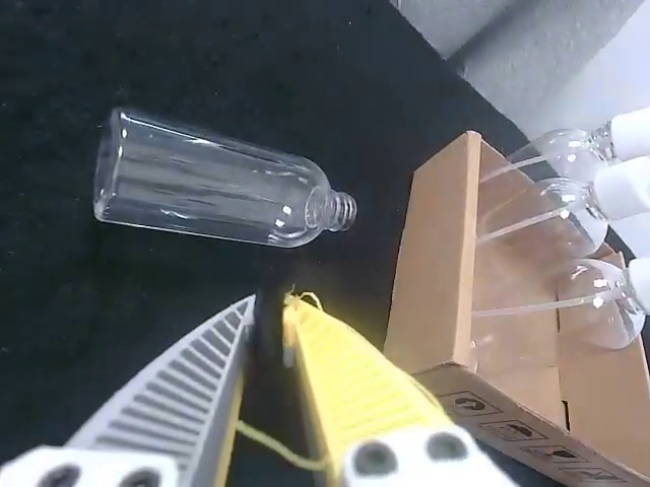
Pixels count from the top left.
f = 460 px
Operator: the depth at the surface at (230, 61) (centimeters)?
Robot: Roughly 26.6 centimeters.
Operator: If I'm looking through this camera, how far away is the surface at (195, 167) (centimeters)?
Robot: Roughly 18.1 centimeters.
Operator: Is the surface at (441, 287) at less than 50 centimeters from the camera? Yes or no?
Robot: Yes.
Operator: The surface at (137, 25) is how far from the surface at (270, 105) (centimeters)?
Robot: 7.9 centimeters or so.
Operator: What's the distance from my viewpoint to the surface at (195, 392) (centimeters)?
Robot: Looks like 9.4 centimeters.
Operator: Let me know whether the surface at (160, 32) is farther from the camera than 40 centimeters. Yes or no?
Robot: No.
